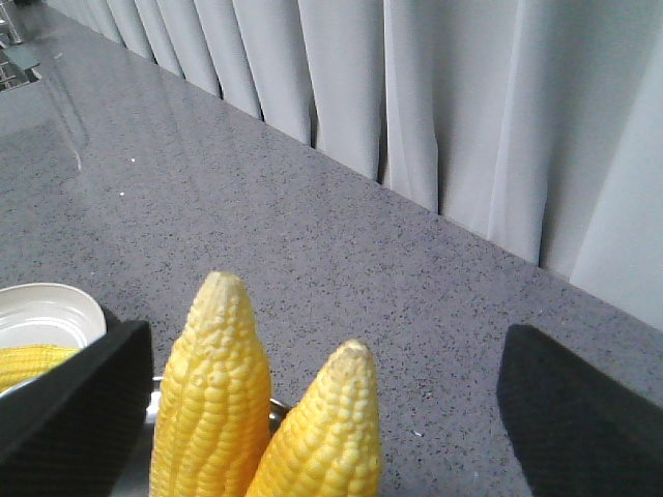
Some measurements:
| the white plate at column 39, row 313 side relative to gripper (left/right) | left |
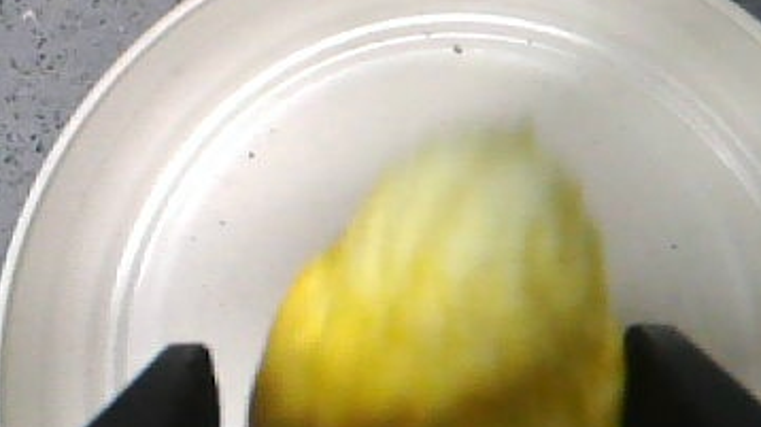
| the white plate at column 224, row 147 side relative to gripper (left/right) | left |
